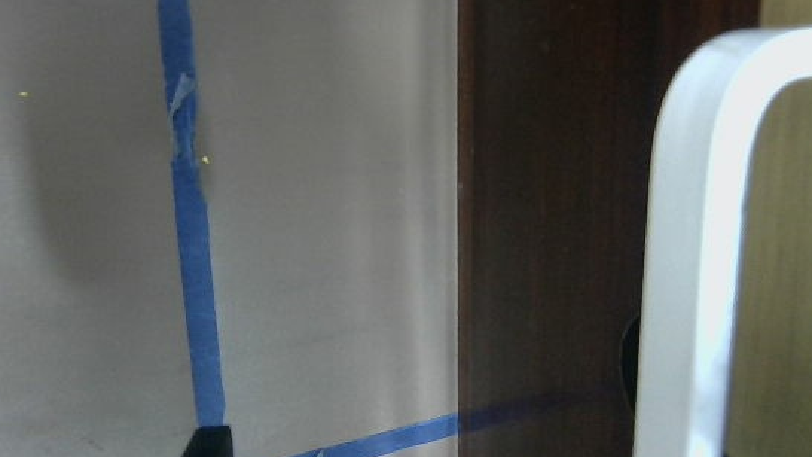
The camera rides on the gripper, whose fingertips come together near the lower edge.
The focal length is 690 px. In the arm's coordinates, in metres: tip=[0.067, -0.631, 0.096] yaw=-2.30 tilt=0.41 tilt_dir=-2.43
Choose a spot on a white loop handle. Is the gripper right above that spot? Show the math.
White loop handle: pixel (693, 279)
Where the gripper would land: (309, 306)
Offset right in the image ≈ 0.027 m
Offset up in the image ≈ 0.046 m
Image right, in the arm's axes = (cos(yaw), sin(yaw)) = (cos(-2.30), sin(-2.30)) = (-0.666, -0.746)
Image up, in the arm's axes = (-sin(yaw), cos(yaw)) = (0.746, -0.666)
Move = offset right · image right + offset up · image up = 0.027 · (-0.666, -0.746) + 0.046 · (0.746, -0.666) = (0.016, -0.051) m
Goal = tip + move = (0.067, -0.631) + (0.016, -0.051) = (0.083, -0.682) m
Distance to move = √(0.016² + (-0.051)²) = 0.053 m
Lined up (within 0.02 m)? 0.053 ≥ 0.02, so no
